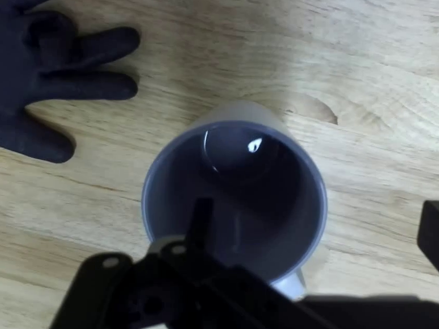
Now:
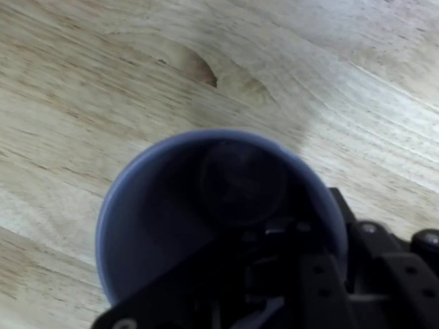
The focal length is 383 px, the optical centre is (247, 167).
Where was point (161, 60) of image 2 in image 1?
[288, 110]
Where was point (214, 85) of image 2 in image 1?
[335, 123]
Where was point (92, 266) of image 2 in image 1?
hidden
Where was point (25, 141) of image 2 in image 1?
hidden
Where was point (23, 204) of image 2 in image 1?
hidden
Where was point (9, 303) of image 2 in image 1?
hidden
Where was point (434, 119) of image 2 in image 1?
out of view
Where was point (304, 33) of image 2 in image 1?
[409, 67]
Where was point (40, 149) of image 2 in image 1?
hidden
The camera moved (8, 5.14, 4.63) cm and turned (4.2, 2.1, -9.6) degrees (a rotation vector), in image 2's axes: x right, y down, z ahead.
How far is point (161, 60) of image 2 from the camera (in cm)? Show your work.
In image 1: (288, 110)
Lens distortion: small
Without the rotation = (288, 110) rotated by (-4.2, -2.1, 9.6) degrees = (280, 145)
Parallax in x = 280 - 161 = 119 px
Pixels from centre = 280 - 247 = 33 px
Depth = (focal length · move right - pixels from centre · move ahead) / parallax = (383 · 8 - 33 · 4.63) / 119 = (3064 - 152.79) / 119 = 2911.21 / 119 = 24.5 cm
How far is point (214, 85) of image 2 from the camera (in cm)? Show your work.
In image 1: (335, 123)
Lens distortion: small
Without the rotation = (335, 123) rotated by (-4.2, -2.1, 9.6) degrees = (324, 165)
Parallax in x = 324 - 214 = 110 px
Pixels from centre = 324 - 247 = 77 px
Depth = (focal length · move right - pixels from centre · move ahead) / parallax = (383 · 8 - 77 · 4.63) / 110 = (3064 - 356.51) / 110 = 2707.49 / 110 = 24.6 cm
